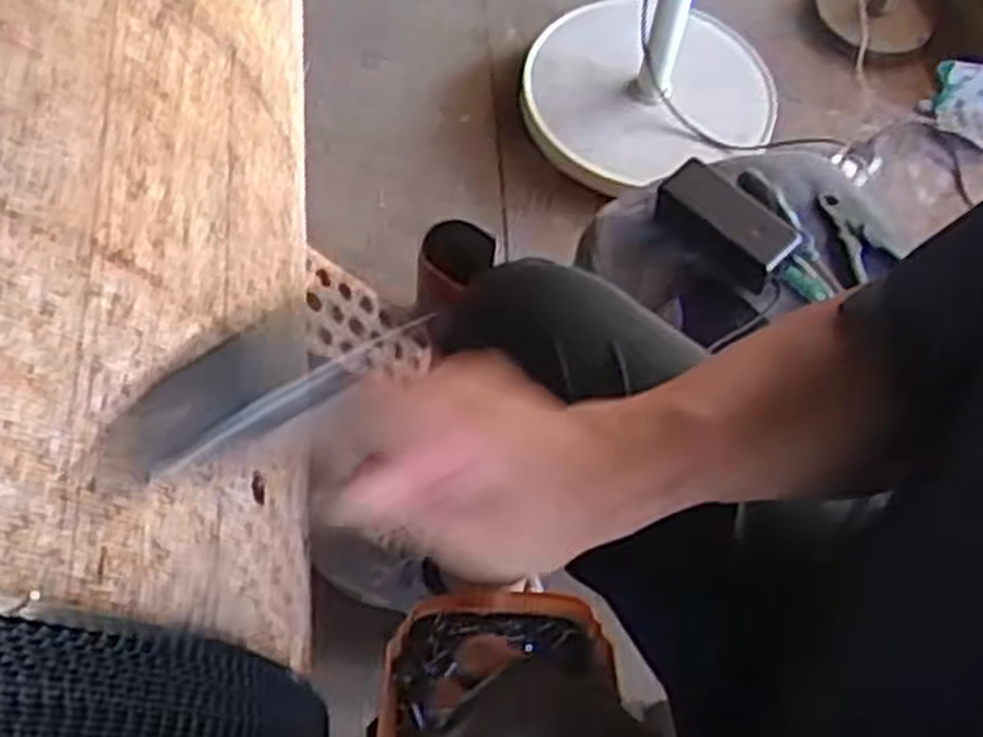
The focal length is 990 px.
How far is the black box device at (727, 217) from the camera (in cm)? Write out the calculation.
Edges: (662, 181), (779, 266)
Actual size ≈ 13.2 cm
Size in the image = √((779 − 662)² + (266 − 181)²) = 145 px
Distance from the camera = focal length × actual size / size in the image = 990 × 13.2 / 145 = 90.1 cm
